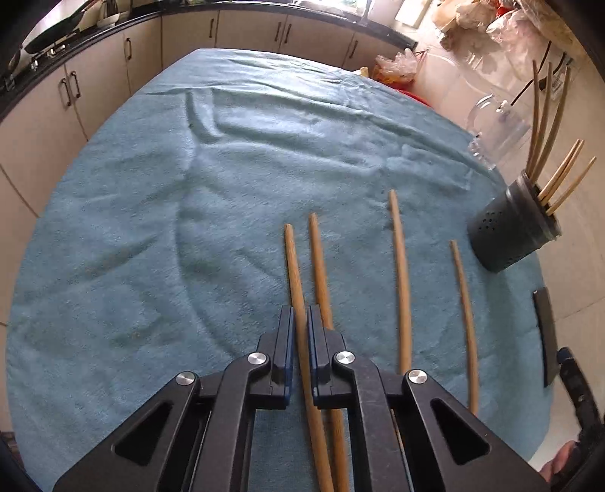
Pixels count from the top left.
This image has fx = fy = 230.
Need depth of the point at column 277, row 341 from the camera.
89 millimeters

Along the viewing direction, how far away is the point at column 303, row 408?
107 millimeters

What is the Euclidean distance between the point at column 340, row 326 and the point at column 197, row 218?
114 millimeters

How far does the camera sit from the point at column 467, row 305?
164 millimeters

